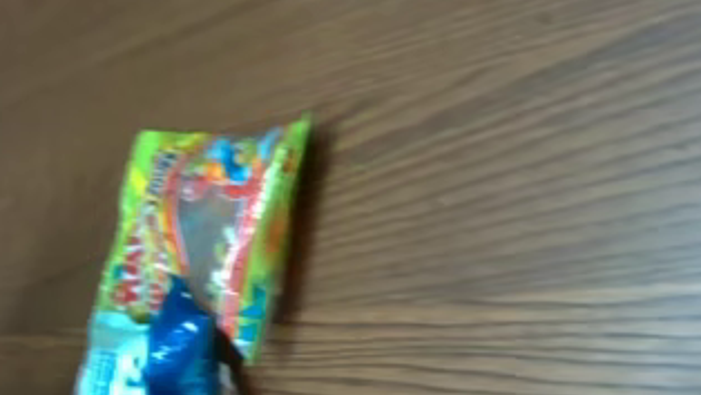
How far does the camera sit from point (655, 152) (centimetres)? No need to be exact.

33 cm

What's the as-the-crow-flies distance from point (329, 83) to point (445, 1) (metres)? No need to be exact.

0.09 m

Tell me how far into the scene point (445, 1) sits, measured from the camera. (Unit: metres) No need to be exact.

0.40 m

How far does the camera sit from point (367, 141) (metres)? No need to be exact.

0.42 m

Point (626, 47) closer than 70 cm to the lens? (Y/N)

Y

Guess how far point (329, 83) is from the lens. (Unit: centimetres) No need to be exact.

44 cm

